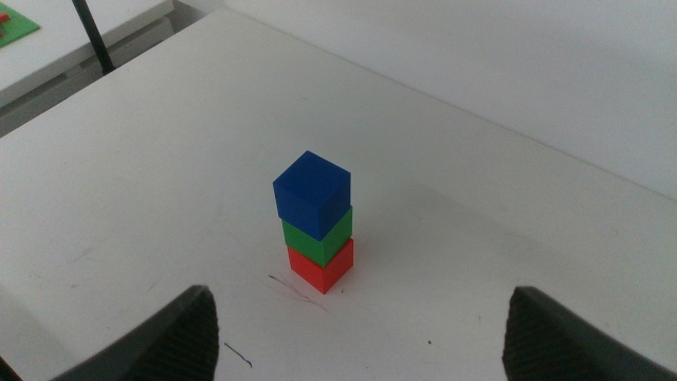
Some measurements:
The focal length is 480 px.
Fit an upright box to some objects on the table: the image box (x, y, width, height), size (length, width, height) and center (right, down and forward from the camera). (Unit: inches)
red cube: [288, 239, 65, 55]; [2.7, 1.4, 1.8]; [-0.7, 3.3, 19.7] in

